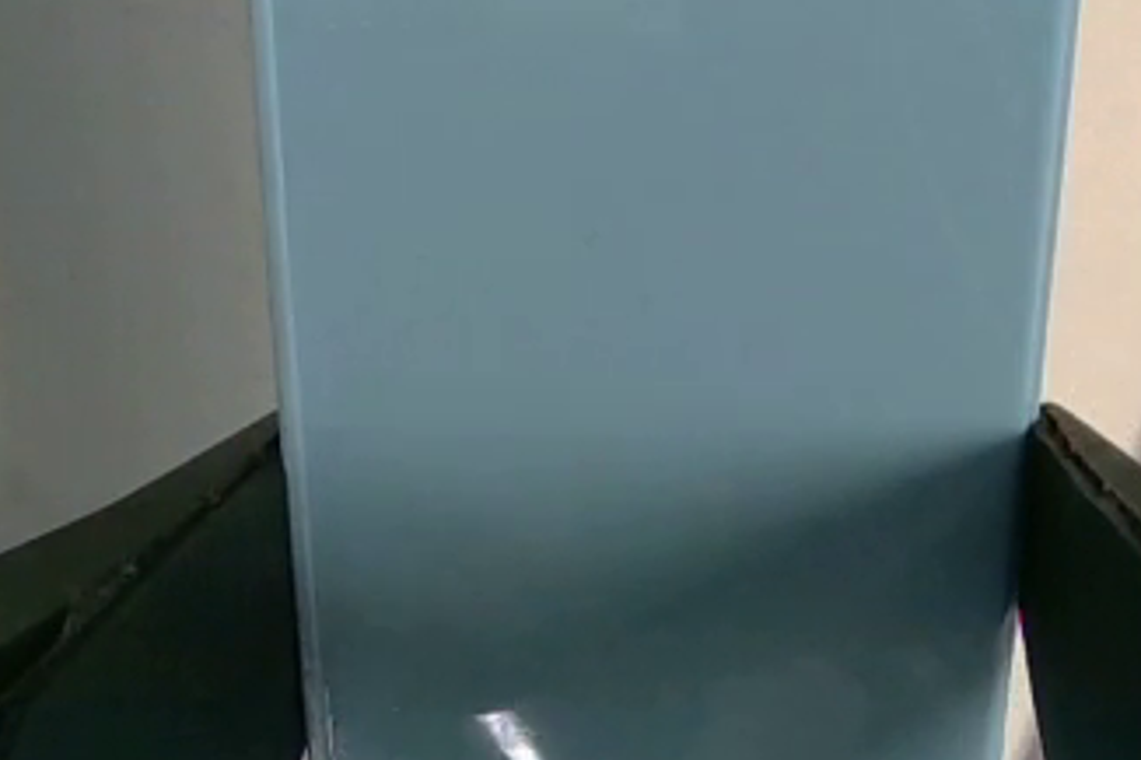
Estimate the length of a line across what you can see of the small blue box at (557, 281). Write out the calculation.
Real size ~ 6.7 cm
Edges: (274, 281), (1048, 281)
Size in the image = 1048 - 274 = 774 px
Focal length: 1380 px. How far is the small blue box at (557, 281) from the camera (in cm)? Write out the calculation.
Depth = focal length * real size / size in the image = 1380 * 6.7 / 774 = 11.9 cm
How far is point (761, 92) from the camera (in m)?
0.113
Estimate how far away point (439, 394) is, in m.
0.116
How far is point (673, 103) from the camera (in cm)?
11.2
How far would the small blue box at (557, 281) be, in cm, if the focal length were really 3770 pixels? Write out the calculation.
Depth = focal length * real size / size in the image = 3770 * 6.7 / 774 = 32.6 cm
